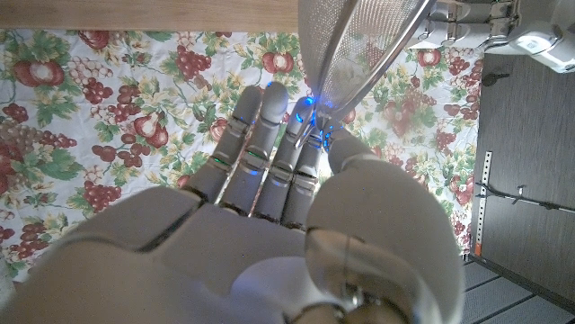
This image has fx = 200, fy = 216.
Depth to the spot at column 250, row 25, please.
Its depth is about 53.2 cm.
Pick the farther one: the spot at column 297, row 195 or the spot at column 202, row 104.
I'd go with the spot at column 202, row 104.
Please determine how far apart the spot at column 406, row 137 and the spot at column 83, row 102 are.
About 97.9 cm apart.
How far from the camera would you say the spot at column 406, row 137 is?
The spot at column 406, row 137 sits about 73.9 cm away.
